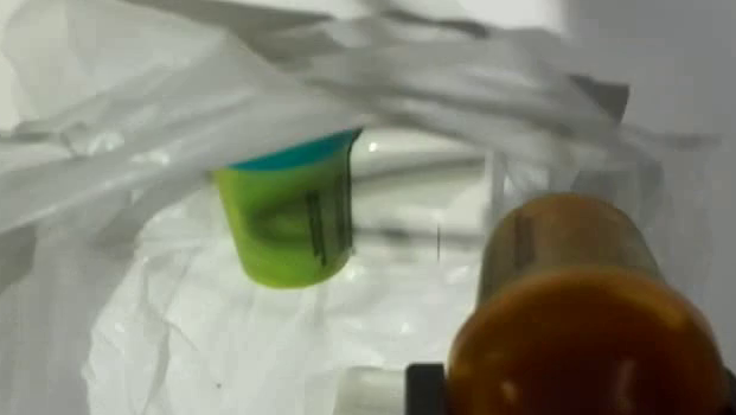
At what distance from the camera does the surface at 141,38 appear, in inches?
Looks like 9 in.

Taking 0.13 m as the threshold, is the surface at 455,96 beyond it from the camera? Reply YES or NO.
YES

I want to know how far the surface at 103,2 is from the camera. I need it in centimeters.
24 cm or so.

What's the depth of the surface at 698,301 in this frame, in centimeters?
31 cm, roughly.

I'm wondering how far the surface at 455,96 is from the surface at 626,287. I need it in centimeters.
Looks like 9 cm.

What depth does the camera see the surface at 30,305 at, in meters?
Maybe 0.32 m.

